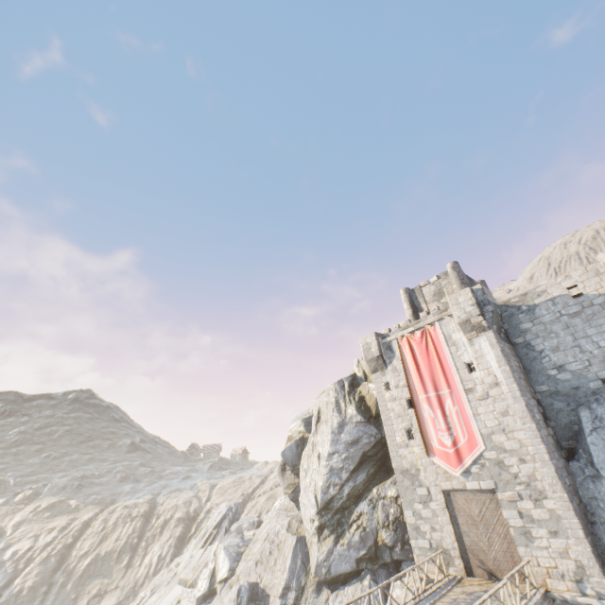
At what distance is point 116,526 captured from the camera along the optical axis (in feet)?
159

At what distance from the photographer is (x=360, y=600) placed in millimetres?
19219

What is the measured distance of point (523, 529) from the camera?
48.2 feet

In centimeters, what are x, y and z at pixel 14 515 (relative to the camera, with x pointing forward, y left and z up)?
(5197, 4945, -3662)

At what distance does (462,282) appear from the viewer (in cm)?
2459

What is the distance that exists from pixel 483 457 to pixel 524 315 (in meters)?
9.14

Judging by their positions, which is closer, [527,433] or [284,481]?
[527,433]

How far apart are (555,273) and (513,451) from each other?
7419cm

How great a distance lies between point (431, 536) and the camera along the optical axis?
17.7 m

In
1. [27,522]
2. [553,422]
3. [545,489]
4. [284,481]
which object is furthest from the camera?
[27,522]

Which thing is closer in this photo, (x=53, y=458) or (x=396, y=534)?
(x=396, y=534)

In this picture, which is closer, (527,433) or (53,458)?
(527,433)

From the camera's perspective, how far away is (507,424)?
16.2 m

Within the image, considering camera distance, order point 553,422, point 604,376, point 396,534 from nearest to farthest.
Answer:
point 604,376 → point 553,422 → point 396,534

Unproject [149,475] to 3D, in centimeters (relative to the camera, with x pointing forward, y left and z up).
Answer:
(7625, 3848, -4349)

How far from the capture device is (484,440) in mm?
16781

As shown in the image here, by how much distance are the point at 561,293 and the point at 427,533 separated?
16340 millimetres

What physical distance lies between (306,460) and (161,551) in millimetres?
31730

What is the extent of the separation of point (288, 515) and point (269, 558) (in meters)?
3.92

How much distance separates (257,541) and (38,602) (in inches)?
1149

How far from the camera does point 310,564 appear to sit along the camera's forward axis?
24.2 meters

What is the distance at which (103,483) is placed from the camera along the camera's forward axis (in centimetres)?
6744

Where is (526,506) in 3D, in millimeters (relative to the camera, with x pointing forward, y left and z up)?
(14820, -10953, -9981)
